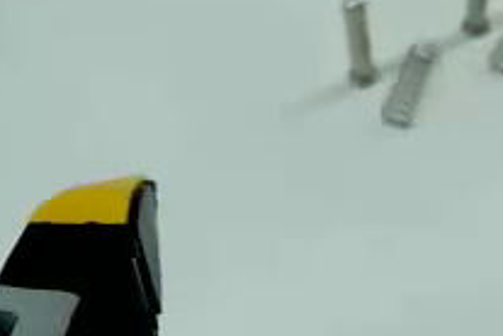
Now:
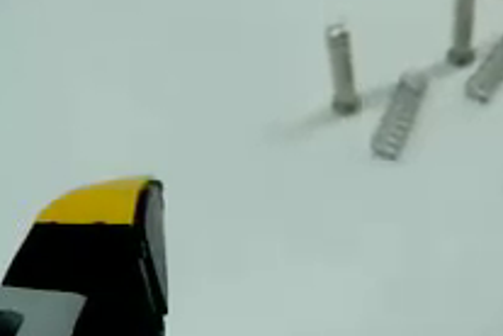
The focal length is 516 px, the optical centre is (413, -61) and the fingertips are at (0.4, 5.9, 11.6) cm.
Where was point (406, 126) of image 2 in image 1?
[415, 93]
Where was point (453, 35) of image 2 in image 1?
[468, 5]
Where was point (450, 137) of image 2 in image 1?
[466, 108]
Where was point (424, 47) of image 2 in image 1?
[436, 16]
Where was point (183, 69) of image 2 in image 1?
[195, 49]
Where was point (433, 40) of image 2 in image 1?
[447, 9]
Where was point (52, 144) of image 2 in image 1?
[62, 134]
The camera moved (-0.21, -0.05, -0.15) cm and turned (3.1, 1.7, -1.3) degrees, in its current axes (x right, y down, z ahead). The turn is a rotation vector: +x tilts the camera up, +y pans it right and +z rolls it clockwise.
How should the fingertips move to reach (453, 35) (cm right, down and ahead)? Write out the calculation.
In image 1: (468, 5)
Lens distortion: small
Corrected for the turn = (468, 5) rotated by (-3.1, -1.7, 1.3) degrees = (451, 34)
Parallax in x = 451 - 453 = -2 px, too small to triangulate
Depth by eye ≈ 29.8 cm
Right of the camera = (x - centre x) · depth / focal length = (453 - 413) · 29.8 / 516 = 2.3 cm
Down from the camera = (y - centre y) · depth / focal length = (35 - (-61)) · 29.8 / 516 = 5.5 cm
From the fingertips = (right, down, depth) - fingertips = (2.3, 5.5, 29.8) - (0.4, 5.9, 11.6) = (1.9, -0.4, 18.2) cm
If I closed now, would that point be between the fingertips? no
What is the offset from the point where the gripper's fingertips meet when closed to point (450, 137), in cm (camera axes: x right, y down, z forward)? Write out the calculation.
In image 1: (466, 108)
Lens distortion: too large to triangulate
Depth by eye ≈ 25.9 cm
Right of the camera ≈ 2.0 cm
Down from the camera ≈ 10.5 cm
From the fingertips = (right, down, depth) - fingertips = (2.0, 10.5, 25.9) - (0.4, 5.9, 11.6) = (1.6, 4.6, 14.3) cm
If I closed now, would that point be between the fingertips? no
